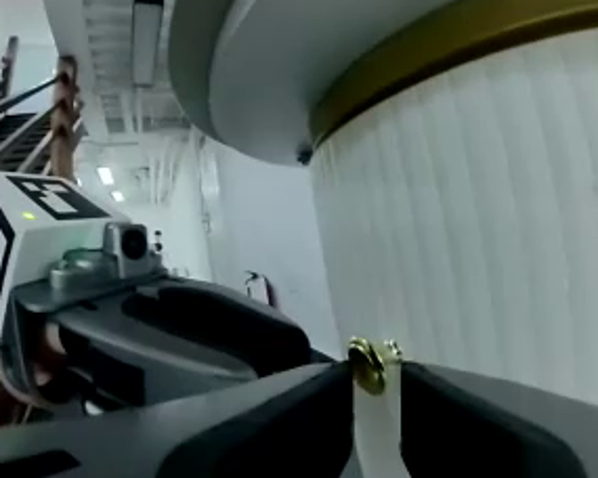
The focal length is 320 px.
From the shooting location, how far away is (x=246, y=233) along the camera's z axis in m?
2.24

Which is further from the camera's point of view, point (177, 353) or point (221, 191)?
point (221, 191)

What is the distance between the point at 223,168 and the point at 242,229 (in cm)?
61.6

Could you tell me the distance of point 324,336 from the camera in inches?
55.16

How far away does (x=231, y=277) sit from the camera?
113.89 inches

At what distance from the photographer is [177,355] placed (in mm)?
122

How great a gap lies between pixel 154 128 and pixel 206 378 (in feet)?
14.79

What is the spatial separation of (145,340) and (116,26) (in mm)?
3112

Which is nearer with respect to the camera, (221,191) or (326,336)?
(326,336)

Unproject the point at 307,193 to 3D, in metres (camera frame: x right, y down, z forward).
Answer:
(0.032, -0.188, 1.318)

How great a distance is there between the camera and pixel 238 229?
2.42 meters

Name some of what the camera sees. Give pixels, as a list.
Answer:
- brass knob (374, 359)
- brass band (521, 17)

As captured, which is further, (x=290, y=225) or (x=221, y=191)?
(x=221, y=191)

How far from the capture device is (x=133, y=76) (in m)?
2.55

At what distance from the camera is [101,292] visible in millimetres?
173

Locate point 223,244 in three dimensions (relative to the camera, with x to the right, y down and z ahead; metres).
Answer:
(-0.706, 0.051, 3.008)

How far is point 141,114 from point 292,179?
10.173 feet

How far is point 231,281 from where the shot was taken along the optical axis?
9.591 ft
